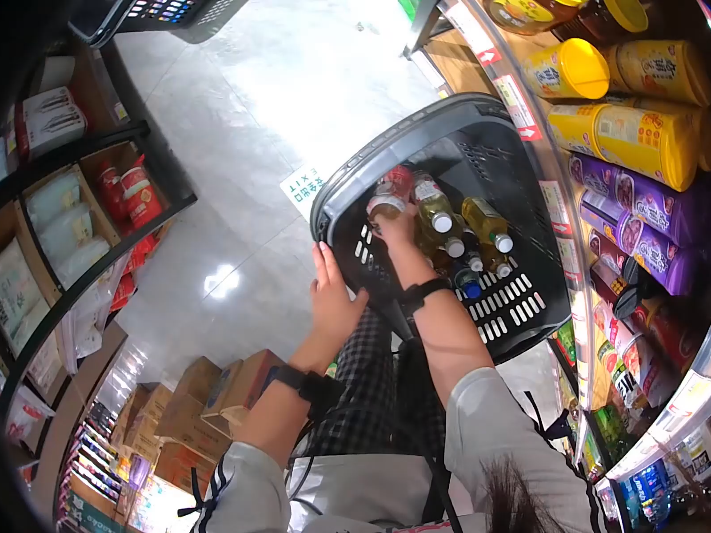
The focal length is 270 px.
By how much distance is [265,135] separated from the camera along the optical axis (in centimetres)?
74.3

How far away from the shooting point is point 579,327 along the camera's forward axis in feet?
1.402

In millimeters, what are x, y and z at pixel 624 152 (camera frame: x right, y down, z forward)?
(231, -108, 135)

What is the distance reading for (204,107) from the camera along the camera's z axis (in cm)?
68.3

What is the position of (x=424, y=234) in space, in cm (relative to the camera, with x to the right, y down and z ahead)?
(17.2, -8.1, 66.8)

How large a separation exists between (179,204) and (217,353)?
2.800ft

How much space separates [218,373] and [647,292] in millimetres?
1705

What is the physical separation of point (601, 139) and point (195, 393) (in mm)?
1630

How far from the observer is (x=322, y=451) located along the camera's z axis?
14.63 inches

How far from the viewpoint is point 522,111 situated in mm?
262

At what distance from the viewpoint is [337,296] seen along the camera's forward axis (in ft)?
1.244

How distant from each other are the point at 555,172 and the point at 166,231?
1163 mm

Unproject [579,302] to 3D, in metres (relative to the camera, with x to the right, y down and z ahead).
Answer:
(0.426, 0.066, 0.391)

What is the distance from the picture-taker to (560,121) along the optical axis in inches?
8.59

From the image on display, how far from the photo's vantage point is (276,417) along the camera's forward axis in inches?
10.27

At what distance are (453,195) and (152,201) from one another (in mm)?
960

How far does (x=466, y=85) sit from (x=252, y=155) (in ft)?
2.110

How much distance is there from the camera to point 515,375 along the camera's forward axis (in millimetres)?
1261
